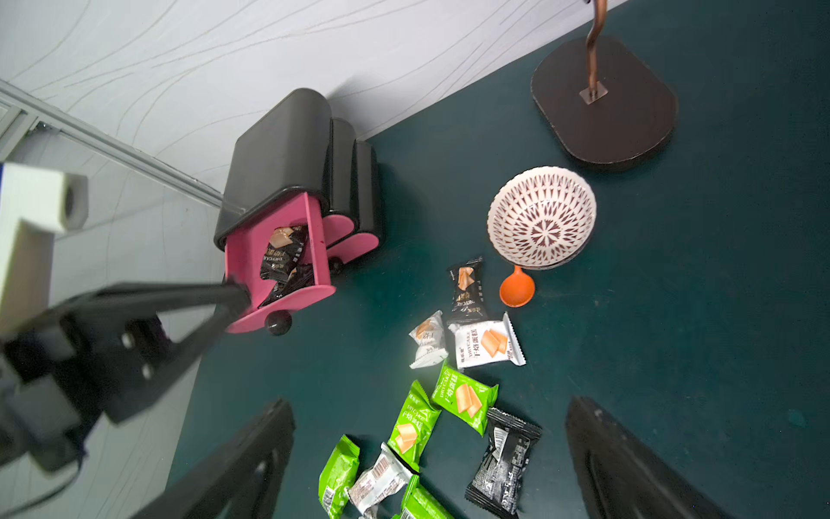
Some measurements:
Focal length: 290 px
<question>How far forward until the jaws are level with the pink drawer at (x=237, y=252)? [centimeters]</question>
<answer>31.8</answer>
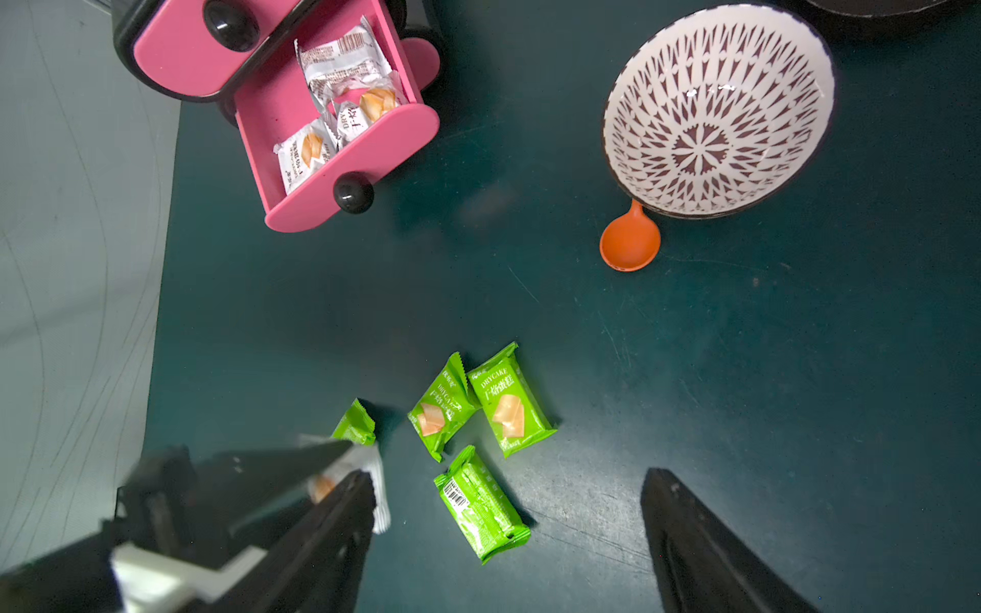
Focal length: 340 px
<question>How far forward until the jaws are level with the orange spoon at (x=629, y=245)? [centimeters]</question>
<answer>18.8</answer>
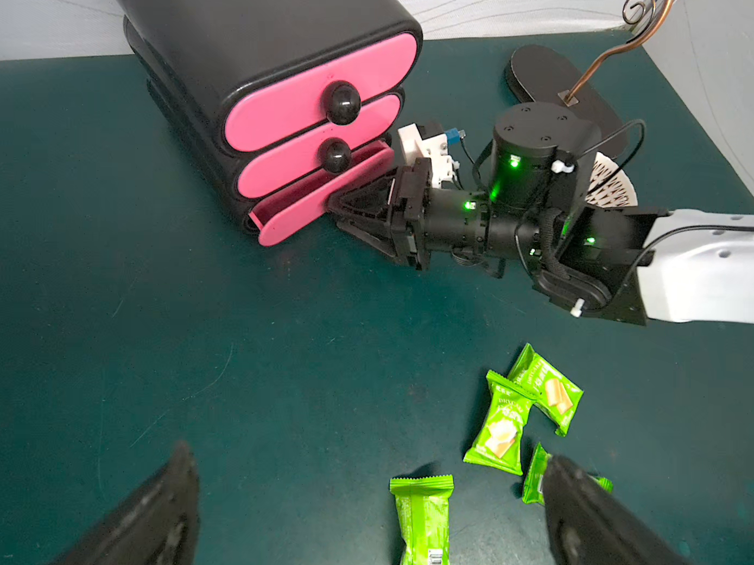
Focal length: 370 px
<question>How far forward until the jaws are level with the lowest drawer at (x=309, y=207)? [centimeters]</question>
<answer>29.2</answer>
